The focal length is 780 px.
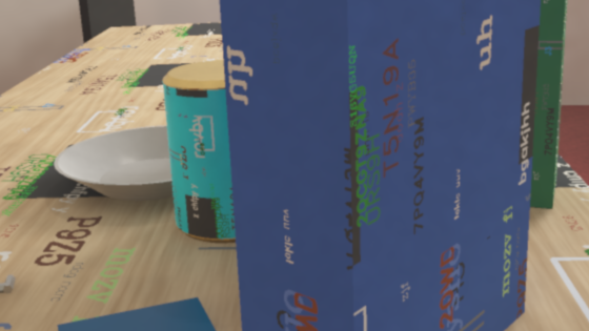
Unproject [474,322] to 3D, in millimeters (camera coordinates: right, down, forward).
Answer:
(83, 73, 374)

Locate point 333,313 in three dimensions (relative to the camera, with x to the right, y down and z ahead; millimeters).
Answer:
(15, 56, 297)

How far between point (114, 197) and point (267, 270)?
0.310 metres

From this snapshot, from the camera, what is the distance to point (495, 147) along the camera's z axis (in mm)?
358

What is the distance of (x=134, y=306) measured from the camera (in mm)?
437

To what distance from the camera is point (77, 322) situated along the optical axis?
16.41 inches

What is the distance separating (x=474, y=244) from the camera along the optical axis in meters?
0.359

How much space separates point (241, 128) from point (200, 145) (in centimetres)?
19.3

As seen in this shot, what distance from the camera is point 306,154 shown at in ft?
0.929

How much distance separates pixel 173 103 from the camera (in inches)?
19.38

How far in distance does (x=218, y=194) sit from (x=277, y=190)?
206 mm

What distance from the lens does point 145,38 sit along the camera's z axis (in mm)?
1335

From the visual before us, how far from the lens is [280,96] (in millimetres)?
284

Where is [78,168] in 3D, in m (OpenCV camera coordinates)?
(-0.177, 0.003, 0.629)

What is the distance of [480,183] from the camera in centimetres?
35.2
